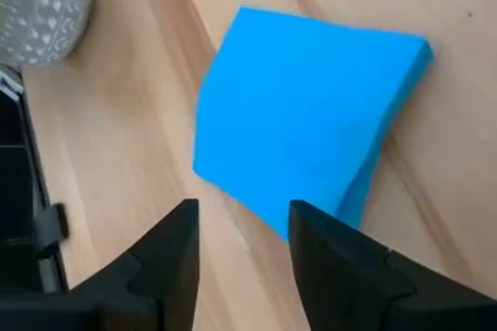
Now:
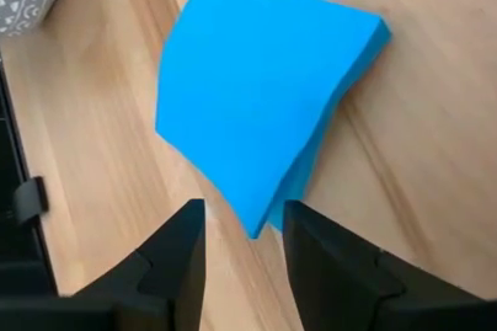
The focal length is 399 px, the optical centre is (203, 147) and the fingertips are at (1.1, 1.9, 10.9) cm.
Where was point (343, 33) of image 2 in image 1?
[387, 58]
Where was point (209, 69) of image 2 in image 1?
[246, 101]
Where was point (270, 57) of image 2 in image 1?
[308, 88]
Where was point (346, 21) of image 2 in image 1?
[389, 46]
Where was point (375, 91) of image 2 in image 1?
[412, 123]
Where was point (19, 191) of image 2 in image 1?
[38, 218]
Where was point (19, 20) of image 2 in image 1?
[49, 52]
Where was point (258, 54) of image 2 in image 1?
[297, 86]
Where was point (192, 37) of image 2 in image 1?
[228, 70]
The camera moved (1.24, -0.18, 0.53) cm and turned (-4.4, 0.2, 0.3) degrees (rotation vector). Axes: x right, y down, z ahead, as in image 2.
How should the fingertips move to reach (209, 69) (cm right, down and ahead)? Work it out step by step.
In image 1: (246, 101)
Lens distortion: small
Corrected for the turn = (246, 101) rotated by (4.4, -0.2, -0.3) degrees = (245, 69)
Disparity in x = 245 - 209 = 36 px
Pixels from centre = 245 - 203 = 42 px
Depth = (focal length * move right - pixels from centre * move ahead) / disparity = (399 * 1.24 - 42 * 0.53) / 36 = (494.76 - 22.26) / 36 = 472.5 / 36 = 13.1 cm
Right of the camera = (x - centre x) * depth / focal length = (209 - 203) * 13.1 / 399 = 0.2 cm
Down from the camera = (y - centre y) * depth / focal length = (69 - 147) * 13.1 / 399 = -2.6 cm
From the fingertips = (right, down, depth) - fingertips = (0.2, -2.6, 13.1) - (1.1, 1.9, 10.9) = (-0.9, -4.5, 2.2) cm
Is that point where the fingertips would close? no
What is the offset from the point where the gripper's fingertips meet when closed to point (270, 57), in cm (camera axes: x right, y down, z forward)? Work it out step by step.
In image 1: (308, 88)
Lens distortion: small
Corrected for the turn = (308, 88) rotated by (4.4, -0.2, -0.3) degrees = (308, 56)
Disparity in x = 308 - 270 = 38 px
Pixels from centre = 308 - 203 = 105 px
Depth = (focal length * move right - pixels from centre * move ahead) / disparity = (399 * 1.24 - 105 * 0.53) / 38 = (494.76 - 55.65) / 38 = 439.11 / 38 = 11.6 cm
Right of the camera = (x - centre x) * depth / focal length = (270 - 203) * 11.6 / 399 = 1.9 cm
Down from the camera = (y - centre y) * depth / focal length = (57 - 147) * 11.6 / 399 = -2.6 cm
From the fingertips = (right, down, depth) - fingertips = (1.9, -2.6, 11.6) - (1.1, 1.9, 10.9) = (0.8, -4.5, 0.7) cm
Is that point where the fingertips would close? no
